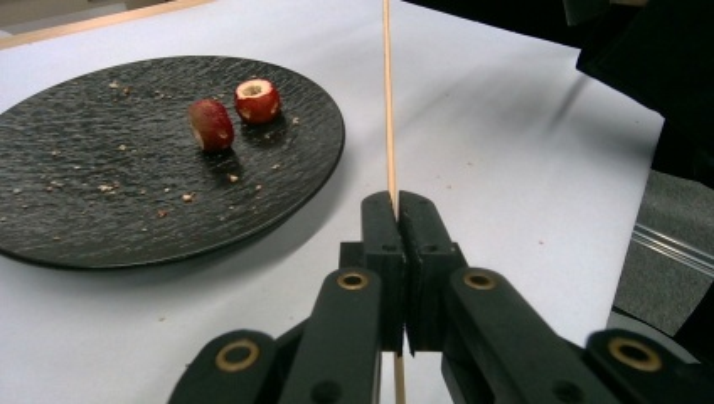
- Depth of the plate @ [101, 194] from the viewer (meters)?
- The depth is 0.194 meters.
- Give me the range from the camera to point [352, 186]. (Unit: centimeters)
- It's roughly 22.8 centimeters from the lens.
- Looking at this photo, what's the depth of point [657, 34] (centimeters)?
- It's about 22.1 centimeters away.
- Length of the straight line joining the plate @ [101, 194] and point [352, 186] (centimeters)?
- Best guess: 13.9 centimeters.
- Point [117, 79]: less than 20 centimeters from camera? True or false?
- False
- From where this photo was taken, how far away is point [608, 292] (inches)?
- Estimated at 7.1 inches.
